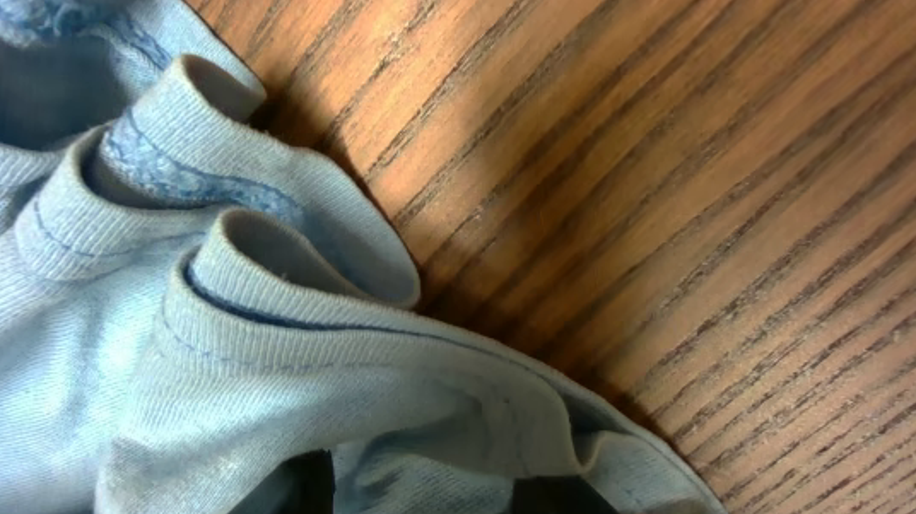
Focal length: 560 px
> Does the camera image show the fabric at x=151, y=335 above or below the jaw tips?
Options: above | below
above
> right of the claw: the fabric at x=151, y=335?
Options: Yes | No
No
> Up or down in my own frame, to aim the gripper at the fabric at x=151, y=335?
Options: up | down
up
